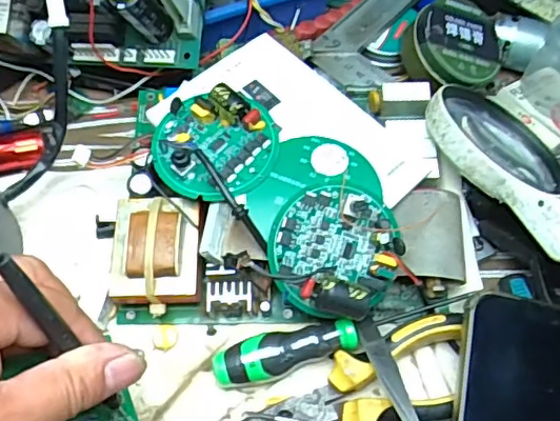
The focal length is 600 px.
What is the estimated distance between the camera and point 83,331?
24.5 cm

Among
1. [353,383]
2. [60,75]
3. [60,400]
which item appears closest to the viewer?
[60,400]

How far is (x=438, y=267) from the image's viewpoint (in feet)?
1.06

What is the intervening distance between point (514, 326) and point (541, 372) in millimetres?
24

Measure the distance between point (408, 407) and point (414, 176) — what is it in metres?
0.12

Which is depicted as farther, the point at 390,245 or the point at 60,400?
the point at 390,245

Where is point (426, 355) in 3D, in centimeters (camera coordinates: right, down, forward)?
(8.2, 8.0, 33.4)

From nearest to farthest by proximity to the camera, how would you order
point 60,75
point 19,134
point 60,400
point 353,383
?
point 60,400 < point 353,383 < point 60,75 < point 19,134

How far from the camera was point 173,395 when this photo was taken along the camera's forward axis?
32.0 centimetres

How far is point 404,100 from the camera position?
36.8cm

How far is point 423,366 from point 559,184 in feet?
0.45

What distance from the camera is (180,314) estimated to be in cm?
34.6

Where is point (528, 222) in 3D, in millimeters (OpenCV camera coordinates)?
(131, 6, 317)

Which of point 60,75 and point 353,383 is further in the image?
point 60,75

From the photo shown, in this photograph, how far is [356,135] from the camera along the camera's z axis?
355 millimetres

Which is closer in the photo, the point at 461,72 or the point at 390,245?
the point at 390,245

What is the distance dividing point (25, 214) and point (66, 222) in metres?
0.03

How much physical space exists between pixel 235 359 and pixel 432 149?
0.16 m

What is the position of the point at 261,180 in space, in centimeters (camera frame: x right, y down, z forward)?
(-1.0, -1.7, 33.4)

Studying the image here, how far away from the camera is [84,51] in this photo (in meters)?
0.39

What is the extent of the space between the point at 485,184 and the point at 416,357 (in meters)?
0.10

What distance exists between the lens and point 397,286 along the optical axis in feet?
1.14

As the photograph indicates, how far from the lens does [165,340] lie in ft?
1.12
